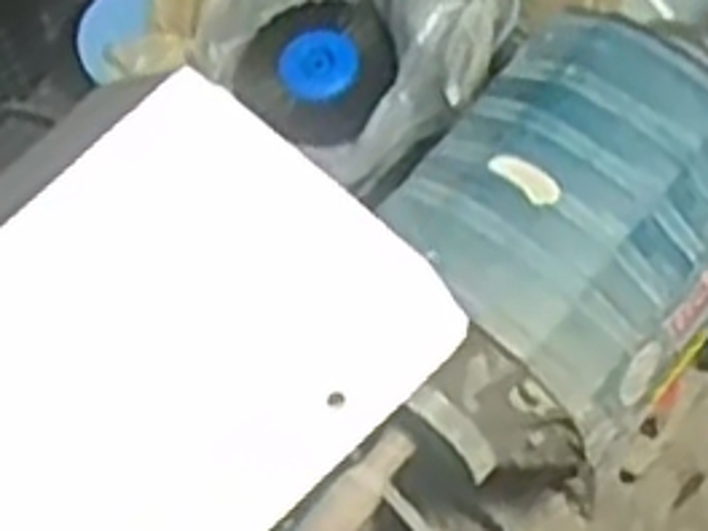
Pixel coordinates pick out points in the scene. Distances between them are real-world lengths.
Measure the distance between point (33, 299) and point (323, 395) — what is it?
0.084 metres

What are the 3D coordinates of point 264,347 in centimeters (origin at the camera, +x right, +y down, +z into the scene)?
(-2.4, 2.2, 41.6)

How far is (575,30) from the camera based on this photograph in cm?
61.8

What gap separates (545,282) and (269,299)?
0.180 meters

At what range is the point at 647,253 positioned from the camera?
58.0cm

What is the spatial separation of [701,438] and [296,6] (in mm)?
295

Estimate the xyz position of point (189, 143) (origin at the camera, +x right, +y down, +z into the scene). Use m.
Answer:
(-0.046, -0.034, 0.432)

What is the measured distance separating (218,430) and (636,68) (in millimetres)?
266

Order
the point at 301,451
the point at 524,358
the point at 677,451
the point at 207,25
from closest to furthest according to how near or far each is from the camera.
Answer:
the point at 301,451 < the point at 524,358 < the point at 677,451 < the point at 207,25

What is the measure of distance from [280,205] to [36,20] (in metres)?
0.421

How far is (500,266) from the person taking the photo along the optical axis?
1.879ft

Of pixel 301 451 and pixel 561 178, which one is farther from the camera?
pixel 561 178

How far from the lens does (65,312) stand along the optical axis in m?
0.421

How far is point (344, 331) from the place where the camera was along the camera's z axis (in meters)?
0.413

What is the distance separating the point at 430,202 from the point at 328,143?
6.60 inches

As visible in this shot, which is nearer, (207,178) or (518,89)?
(207,178)

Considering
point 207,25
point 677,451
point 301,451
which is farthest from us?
point 207,25

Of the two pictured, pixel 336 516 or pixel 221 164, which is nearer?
pixel 221 164

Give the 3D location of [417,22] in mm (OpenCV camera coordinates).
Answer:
(29, -112, 715)

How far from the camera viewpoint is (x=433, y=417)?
1.931 feet

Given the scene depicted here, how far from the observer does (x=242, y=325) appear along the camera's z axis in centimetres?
41.8

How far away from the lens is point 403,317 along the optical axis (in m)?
0.416

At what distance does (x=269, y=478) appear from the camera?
408 millimetres
